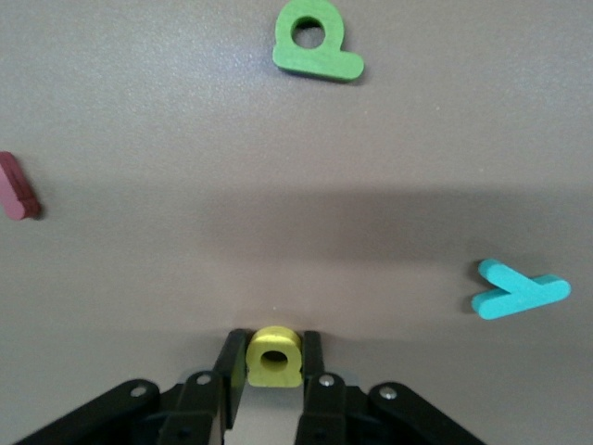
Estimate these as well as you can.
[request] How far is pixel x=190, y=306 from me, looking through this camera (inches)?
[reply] 6.1 inches.
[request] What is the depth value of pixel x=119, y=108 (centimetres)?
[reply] About 14.0 centimetres from the camera.
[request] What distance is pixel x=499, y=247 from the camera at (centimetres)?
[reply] Pixel x=499, y=247 sits about 14.3 centimetres away.
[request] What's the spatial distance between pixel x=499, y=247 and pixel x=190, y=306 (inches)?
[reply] About 5.2 inches, straight-line.
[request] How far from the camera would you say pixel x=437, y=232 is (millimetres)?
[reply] Looks like 143 millimetres.
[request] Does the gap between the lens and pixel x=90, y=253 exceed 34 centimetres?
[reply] nope
